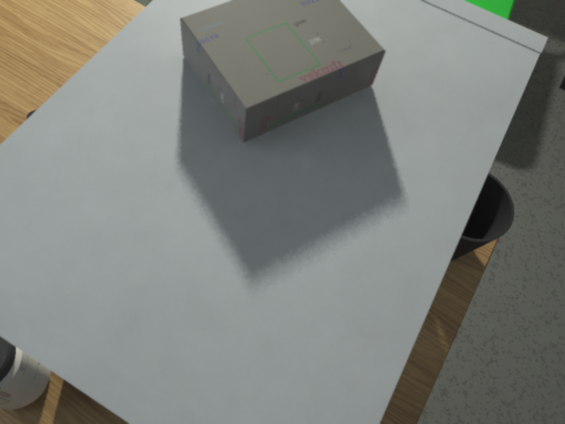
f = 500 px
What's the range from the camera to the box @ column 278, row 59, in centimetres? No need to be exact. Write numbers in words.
twenty-six centimetres

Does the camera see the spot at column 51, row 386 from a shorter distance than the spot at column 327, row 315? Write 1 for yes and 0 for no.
0

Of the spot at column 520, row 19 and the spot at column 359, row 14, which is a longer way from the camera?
the spot at column 520, row 19

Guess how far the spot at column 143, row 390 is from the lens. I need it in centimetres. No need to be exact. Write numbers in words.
twenty-one centimetres

